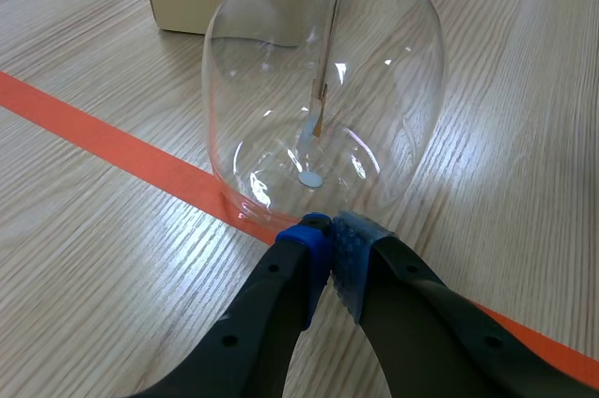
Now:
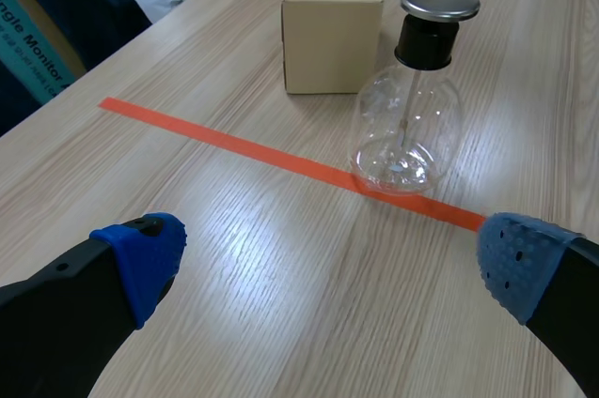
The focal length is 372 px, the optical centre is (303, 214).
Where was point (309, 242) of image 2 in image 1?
[80, 327]
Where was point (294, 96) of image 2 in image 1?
[172, 34]
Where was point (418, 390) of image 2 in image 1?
out of view
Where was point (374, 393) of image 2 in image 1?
out of view
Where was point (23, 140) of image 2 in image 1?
out of view
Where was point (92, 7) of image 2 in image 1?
out of view
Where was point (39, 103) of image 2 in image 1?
out of view
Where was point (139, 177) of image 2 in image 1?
out of view
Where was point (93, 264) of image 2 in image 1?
on the gripper
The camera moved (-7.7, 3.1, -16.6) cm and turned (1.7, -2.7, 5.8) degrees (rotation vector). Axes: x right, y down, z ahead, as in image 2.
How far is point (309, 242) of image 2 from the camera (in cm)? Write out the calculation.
In image 1: (80, 327)
Lens distortion: small
Without the rotation = (80, 327) rotated by (-1.7, 2.7, -5.8) degrees = (114, 357)
Disparity in x = 114 - 309 = -195 px
Pixels from centre = 114 - 303 = -189 px
Depth = (focal length · move right - pixels from centre · move ahead) / disparity = (372 · (-7.7) - (-189) · (-16.6)) / (-195) = (-2864.4 - 3137.4) / (-195) = -6001.8 / (-195) = 30.8 cm
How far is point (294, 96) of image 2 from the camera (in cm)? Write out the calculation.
In image 1: (172, 34)
Lens distortion: small
Without the rotation = (172, 34) rotated by (-1.7, 2.7, -5.8) degrees = (177, 63)
Disparity in x = 177 - 294 = -117 px
Pixels from centre = 177 - 303 = -126 px
Depth = (focal length · move right - pixels from centre · move ahead) / disparity = (372 · (-7.7) - (-126) · (-16.6)) / (-117) = (-2864.4 - 2091.6) / (-117) = -4956 / (-117) = 42.4 cm
